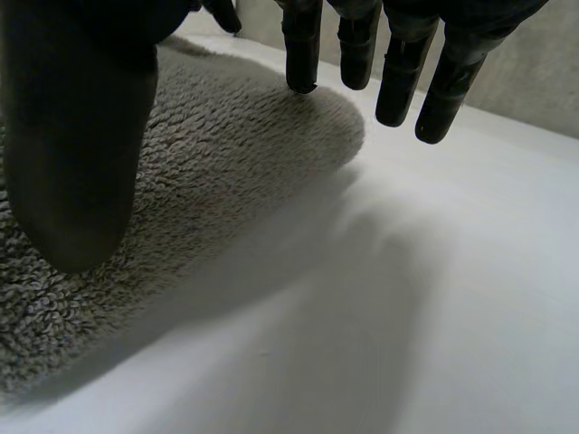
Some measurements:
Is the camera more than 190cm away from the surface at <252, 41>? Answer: Nope.
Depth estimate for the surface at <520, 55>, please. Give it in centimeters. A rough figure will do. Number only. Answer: 52
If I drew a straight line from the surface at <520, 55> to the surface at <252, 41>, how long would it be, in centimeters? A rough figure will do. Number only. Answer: 54
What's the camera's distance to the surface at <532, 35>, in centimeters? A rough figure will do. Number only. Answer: 50
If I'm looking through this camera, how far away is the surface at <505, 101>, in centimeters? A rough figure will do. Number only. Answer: 55
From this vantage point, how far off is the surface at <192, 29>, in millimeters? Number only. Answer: 743
